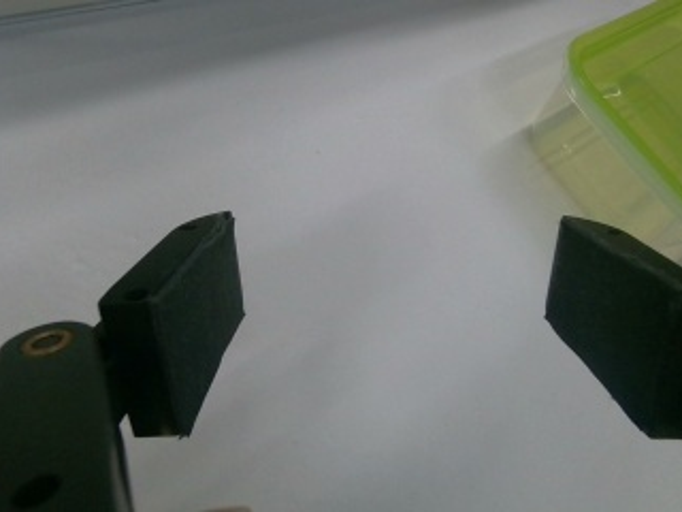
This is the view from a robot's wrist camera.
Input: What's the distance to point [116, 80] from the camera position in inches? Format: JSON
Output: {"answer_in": 7.4}
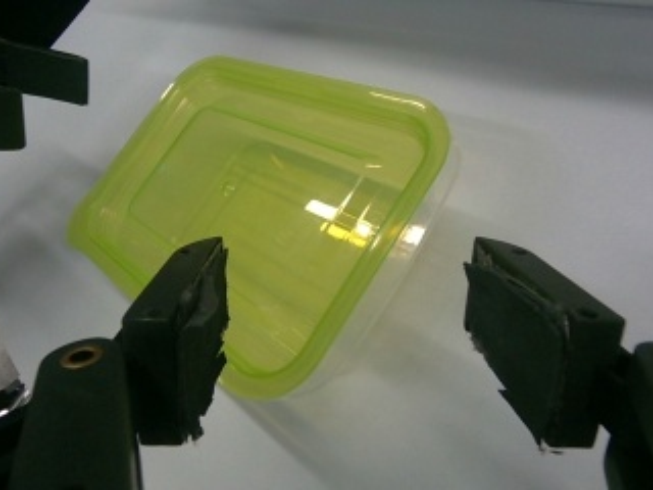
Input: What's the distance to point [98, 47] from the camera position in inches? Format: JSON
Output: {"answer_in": 15.2}
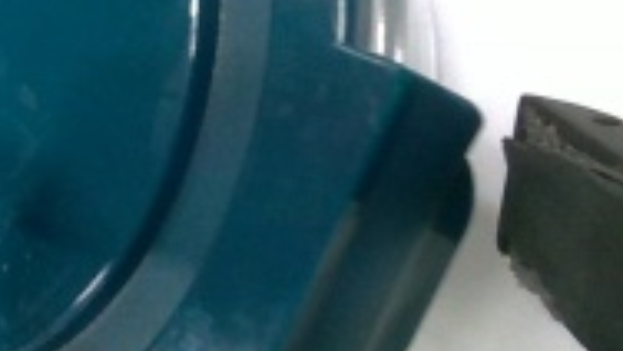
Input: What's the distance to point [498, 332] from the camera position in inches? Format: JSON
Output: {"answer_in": 5.5}
